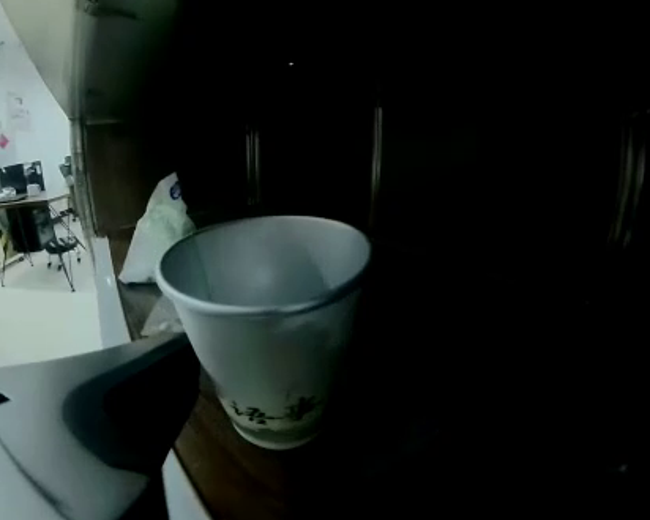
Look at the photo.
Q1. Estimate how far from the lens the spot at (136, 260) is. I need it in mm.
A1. 197 millimeters

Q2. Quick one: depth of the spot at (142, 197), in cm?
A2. 38.3 centimeters

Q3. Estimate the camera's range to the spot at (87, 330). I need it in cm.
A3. 91.5 centimeters

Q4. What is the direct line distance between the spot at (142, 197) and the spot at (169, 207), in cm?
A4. 26.3 centimeters

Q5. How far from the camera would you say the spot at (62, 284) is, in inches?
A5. 45.5 inches

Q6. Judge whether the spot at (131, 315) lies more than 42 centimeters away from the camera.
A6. No

